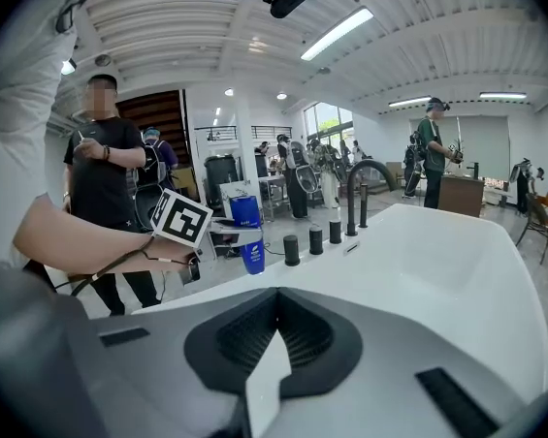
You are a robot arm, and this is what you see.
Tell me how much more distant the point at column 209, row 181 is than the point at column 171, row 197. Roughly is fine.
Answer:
roughly 2.4 m
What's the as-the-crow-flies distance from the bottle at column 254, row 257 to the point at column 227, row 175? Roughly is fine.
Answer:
roughly 2.6 m
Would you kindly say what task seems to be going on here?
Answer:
Someone seems to be handling a blue container beside a white tub, possibly to pick it up or place it.
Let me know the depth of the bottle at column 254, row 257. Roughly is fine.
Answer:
roughly 0.3 m
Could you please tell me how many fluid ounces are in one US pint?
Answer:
16 US fluid ounces
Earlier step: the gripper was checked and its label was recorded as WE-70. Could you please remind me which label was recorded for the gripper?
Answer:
WE-70
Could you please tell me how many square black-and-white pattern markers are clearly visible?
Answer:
There is one square black-and-white marker clearly visible.
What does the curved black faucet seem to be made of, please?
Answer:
It seems to be made of metal with a black finish.
